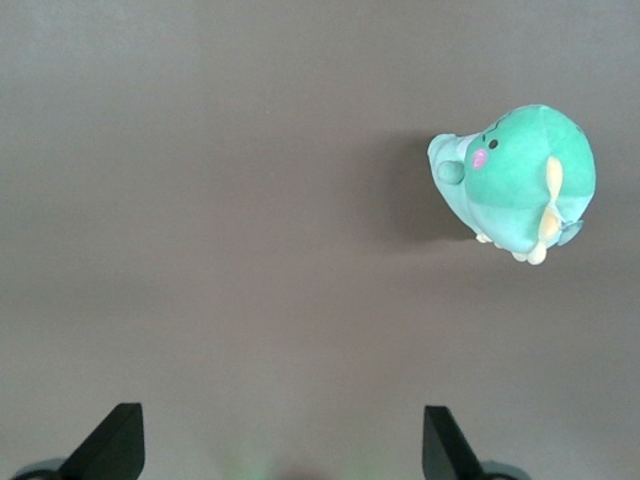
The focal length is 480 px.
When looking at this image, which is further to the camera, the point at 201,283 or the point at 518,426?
the point at 518,426

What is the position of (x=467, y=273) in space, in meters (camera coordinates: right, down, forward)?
(0.183, 0.042, 0.592)

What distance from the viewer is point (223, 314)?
61.1 centimetres

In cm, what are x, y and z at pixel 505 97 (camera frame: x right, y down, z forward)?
(20.5, -15.8, 52.7)

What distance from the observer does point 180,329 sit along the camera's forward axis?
2.028 ft

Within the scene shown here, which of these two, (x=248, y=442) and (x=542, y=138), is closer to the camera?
(x=542, y=138)

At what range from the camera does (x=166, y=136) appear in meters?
0.542

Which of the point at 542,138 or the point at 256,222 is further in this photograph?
the point at 256,222

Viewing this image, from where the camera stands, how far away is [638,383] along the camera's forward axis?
640 mm

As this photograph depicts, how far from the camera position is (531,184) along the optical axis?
1.231 ft

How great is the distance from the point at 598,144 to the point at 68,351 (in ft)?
2.327

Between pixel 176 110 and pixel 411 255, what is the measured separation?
32.3 cm

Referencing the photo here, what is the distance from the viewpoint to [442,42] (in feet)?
1.676

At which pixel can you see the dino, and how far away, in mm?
(520, 177), 378 mm

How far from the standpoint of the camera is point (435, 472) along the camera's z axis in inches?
5.23

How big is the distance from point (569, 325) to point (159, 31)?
0.607 m

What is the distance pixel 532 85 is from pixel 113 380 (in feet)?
2.103

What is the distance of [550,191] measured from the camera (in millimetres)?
370
